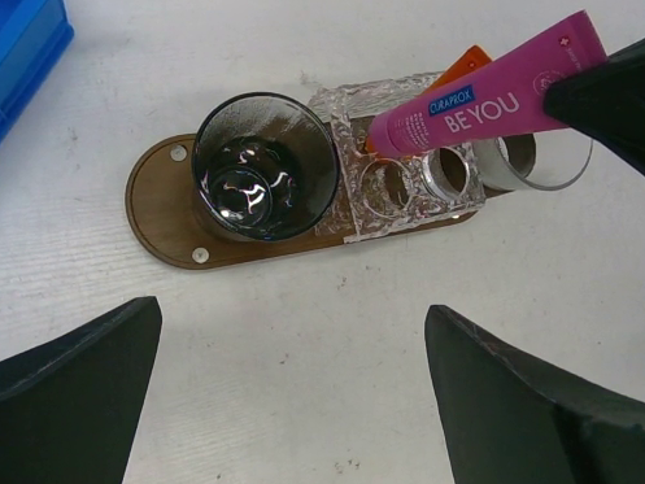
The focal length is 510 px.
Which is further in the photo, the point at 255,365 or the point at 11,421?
the point at 255,365

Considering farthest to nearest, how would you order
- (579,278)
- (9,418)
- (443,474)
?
1. (579,278)
2. (443,474)
3. (9,418)

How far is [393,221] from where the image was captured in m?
0.336

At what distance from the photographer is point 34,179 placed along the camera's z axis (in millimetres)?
360

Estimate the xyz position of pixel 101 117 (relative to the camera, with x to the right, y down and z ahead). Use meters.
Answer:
(-0.166, -0.094, 0.380)

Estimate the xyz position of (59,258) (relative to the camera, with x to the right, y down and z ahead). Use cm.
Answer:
(-19.0, 1.2, 36.0)

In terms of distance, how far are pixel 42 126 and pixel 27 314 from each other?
136 millimetres

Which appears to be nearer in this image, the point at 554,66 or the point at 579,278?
the point at 554,66

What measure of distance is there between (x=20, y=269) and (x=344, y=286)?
0.806 feet

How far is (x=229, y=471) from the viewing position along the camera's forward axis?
38.3cm

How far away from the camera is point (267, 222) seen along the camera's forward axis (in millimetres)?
332

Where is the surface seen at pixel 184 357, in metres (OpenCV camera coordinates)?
(-0.104, 0.088, 0.382)

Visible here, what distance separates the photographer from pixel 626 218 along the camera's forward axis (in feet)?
1.777

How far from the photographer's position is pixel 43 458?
8.5 cm

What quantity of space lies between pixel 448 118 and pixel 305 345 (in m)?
0.226

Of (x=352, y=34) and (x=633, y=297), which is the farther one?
(x=633, y=297)

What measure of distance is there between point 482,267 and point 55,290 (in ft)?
1.180

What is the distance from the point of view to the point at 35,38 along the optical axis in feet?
1.088

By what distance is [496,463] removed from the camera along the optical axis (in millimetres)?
92

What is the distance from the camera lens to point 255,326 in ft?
1.318

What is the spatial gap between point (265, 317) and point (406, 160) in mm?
165

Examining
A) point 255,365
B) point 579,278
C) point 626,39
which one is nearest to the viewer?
point 255,365
